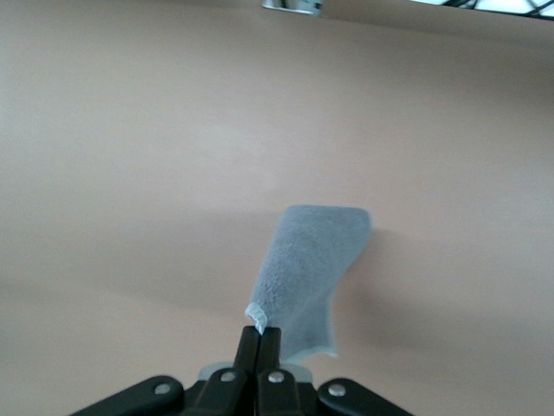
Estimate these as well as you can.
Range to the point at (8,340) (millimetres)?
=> 595 mm, roughly.
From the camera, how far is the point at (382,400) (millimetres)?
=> Approximately 104 mm.
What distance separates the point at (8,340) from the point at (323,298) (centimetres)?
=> Roughly 61.3 cm in a straight line.
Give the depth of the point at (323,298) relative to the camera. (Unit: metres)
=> 0.218 m or so.
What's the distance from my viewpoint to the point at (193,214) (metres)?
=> It's 0.563 m away.
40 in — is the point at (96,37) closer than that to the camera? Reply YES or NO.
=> YES
